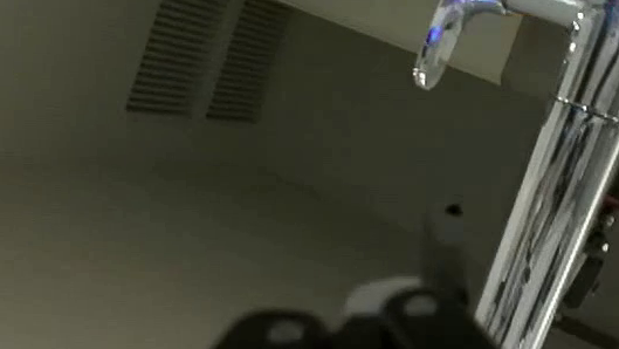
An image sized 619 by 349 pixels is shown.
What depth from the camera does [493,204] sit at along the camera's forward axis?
7282mm

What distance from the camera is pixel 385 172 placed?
786.0cm

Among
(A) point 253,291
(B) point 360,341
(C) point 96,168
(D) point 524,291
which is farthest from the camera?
(C) point 96,168

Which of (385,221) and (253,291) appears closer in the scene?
(253,291)

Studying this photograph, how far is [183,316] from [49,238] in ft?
3.28

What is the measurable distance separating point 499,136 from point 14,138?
3693 millimetres

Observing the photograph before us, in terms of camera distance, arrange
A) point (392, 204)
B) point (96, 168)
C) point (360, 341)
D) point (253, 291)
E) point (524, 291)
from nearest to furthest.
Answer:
1. point (360, 341)
2. point (524, 291)
3. point (253, 291)
4. point (96, 168)
5. point (392, 204)

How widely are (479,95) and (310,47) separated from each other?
1.78 m

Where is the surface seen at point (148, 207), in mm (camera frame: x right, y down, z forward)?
(-1108, 233, 6329)

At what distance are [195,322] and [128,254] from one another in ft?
2.80

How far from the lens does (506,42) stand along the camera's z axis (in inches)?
215.84

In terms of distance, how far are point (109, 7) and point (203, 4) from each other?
3.492ft

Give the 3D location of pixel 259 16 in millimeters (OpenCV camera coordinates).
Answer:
(-435, -1429, 7945)

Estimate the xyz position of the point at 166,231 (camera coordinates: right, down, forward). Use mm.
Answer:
(-923, 376, 5956)

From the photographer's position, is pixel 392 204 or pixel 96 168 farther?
pixel 392 204

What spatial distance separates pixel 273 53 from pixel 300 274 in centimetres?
300.8

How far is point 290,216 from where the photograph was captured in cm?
721.6

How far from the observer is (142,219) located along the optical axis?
6.06 meters

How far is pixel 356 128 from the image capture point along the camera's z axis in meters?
7.99

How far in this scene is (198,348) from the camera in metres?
4.44

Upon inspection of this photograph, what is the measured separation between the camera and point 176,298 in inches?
195.18

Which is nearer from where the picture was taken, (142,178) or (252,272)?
(252,272)

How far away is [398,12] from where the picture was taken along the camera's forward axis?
5615 millimetres
